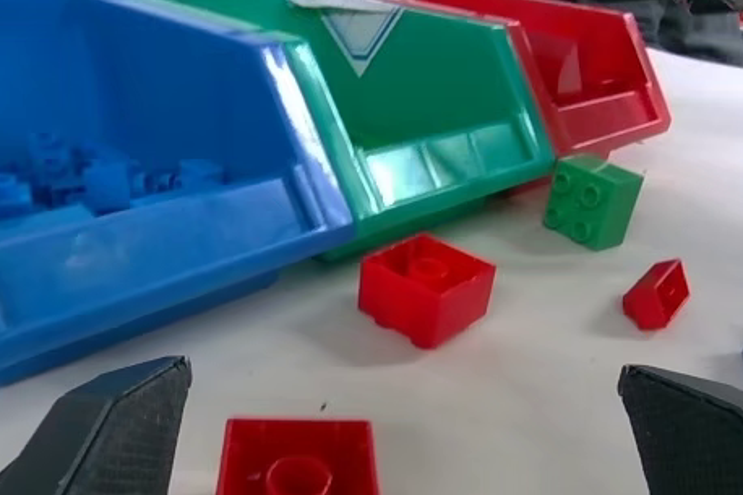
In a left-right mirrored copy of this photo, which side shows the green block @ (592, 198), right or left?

left

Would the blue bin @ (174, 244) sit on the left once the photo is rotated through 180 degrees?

no

